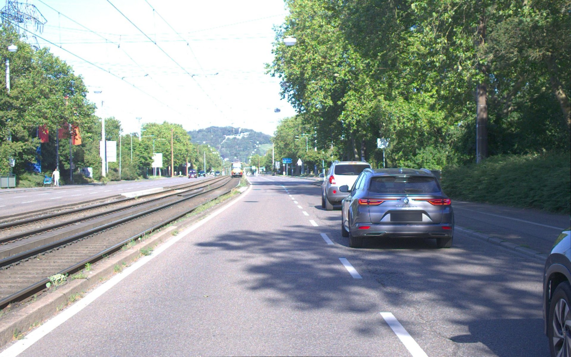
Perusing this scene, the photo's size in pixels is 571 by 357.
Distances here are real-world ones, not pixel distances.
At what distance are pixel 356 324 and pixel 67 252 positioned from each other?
1262cm

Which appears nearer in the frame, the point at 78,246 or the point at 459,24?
the point at 78,246

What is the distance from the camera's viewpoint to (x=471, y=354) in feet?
26.8

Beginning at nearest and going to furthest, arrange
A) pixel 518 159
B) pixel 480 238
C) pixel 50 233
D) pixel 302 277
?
pixel 302 277 < pixel 480 238 < pixel 50 233 < pixel 518 159

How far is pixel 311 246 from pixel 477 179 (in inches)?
893

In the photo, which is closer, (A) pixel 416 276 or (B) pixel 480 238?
(A) pixel 416 276

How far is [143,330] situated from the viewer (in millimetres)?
9414

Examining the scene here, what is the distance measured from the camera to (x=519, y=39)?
29564mm

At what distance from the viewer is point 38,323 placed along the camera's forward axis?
9.30 meters

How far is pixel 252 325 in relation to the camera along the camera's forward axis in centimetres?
961

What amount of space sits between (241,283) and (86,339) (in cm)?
421

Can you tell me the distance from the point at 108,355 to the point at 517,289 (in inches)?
241

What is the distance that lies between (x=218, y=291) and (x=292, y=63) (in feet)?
216

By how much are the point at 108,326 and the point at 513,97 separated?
131ft

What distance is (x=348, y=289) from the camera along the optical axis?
1229cm

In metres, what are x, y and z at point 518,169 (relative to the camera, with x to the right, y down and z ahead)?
(8.12, -0.20, 35.30)

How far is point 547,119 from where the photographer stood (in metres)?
39.5

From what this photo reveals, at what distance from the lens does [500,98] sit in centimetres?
5346

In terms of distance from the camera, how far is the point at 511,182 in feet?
116

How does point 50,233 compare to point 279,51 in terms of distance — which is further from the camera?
point 279,51

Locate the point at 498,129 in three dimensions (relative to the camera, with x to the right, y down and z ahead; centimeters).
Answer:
(926, -192, 4386)

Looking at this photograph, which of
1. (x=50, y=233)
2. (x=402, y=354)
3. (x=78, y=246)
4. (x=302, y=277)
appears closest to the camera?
(x=402, y=354)

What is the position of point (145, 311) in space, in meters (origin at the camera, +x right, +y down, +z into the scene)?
(-1.44, 1.42, 10.68)
